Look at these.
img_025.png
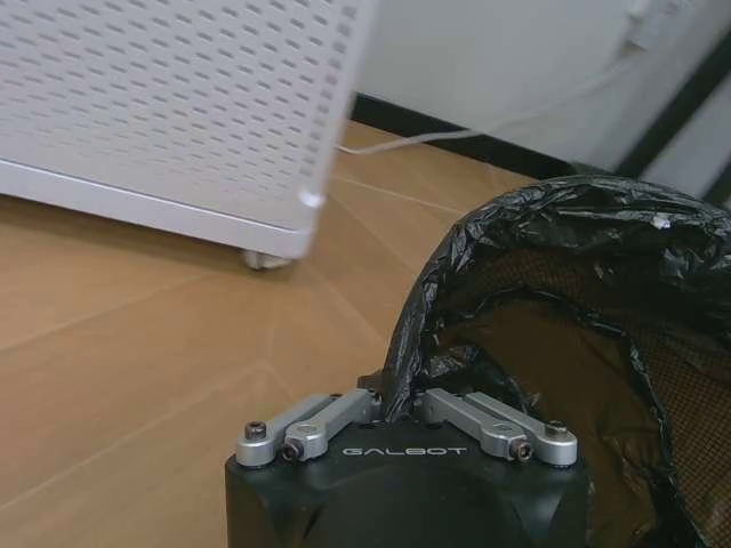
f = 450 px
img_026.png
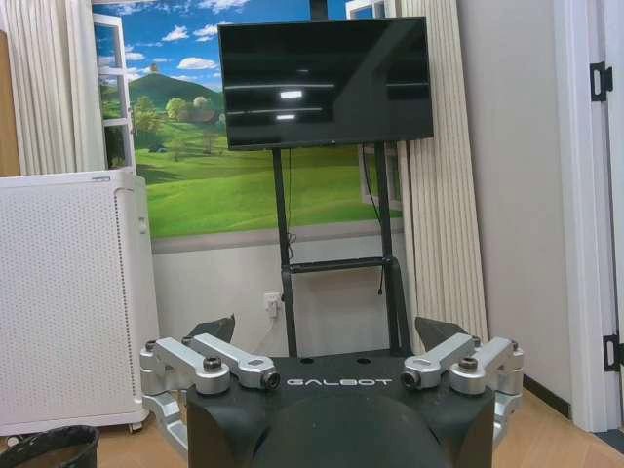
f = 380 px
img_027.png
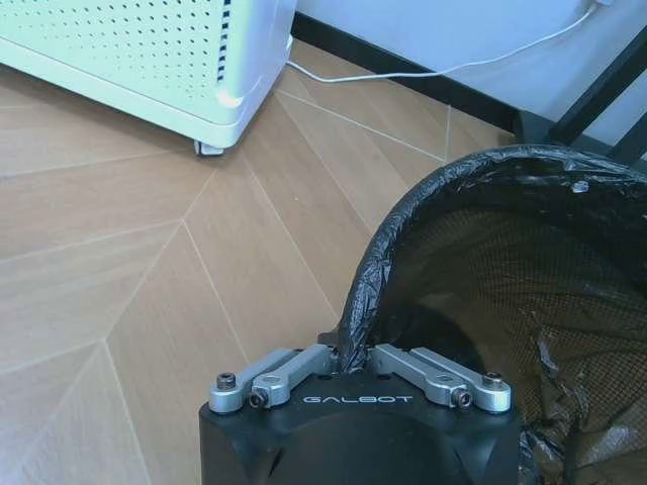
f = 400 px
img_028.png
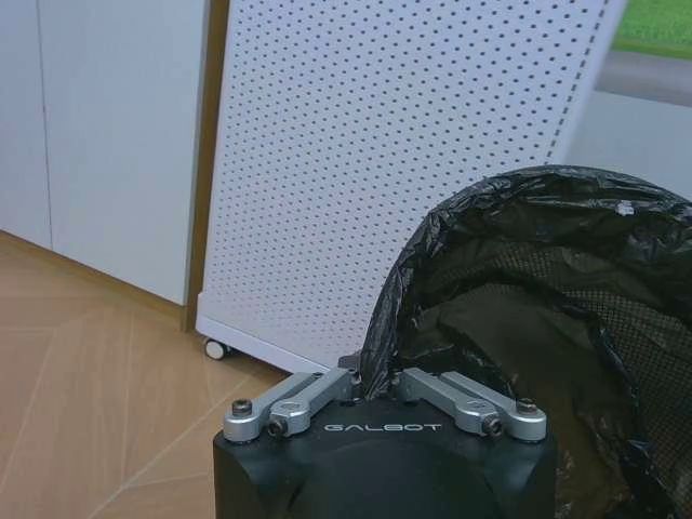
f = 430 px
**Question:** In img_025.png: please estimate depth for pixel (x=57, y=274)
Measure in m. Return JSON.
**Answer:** {"answer_m": 0.468}

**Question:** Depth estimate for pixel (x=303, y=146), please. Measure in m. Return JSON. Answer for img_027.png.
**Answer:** {"answer_m": 0.753}

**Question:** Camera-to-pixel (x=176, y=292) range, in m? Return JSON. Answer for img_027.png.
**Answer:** {"answer_m": 0.516}

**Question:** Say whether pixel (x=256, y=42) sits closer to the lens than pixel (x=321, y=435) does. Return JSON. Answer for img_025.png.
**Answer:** {"answer": false}

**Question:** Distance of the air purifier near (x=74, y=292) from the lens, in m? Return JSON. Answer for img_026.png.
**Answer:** {"answer_m": 1.450}

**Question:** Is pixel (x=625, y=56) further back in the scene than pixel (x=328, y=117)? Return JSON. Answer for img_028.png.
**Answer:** {"answer": true}

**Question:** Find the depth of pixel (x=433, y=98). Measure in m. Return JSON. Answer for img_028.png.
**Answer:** {"answer_m": 0.609}

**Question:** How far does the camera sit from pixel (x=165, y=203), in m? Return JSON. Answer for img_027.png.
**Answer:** {"answer_m": 0.587}

